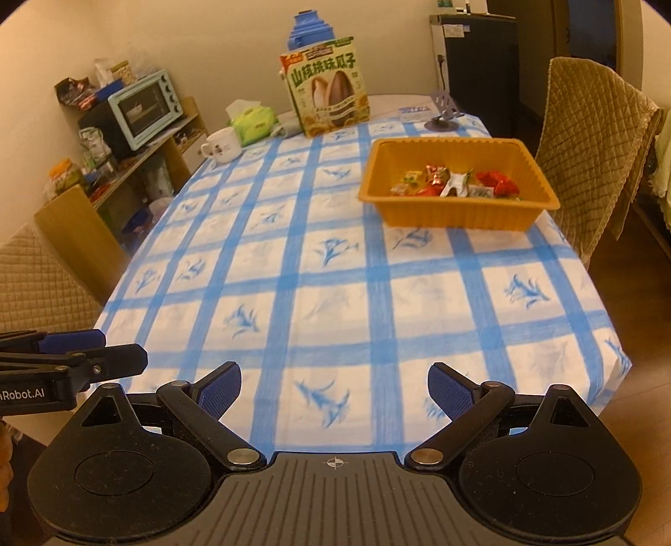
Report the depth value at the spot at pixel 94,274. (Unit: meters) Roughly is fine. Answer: 1.03 meters.
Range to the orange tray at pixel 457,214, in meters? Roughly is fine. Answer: 0.39 meters.
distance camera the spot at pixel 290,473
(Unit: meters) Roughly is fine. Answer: 0.05 meters.
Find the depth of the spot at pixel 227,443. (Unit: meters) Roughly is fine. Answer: 0.06 meters.
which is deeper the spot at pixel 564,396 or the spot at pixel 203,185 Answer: The spot at pixel 203,185.
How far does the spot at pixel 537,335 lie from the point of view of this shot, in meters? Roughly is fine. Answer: 0.29 meters.
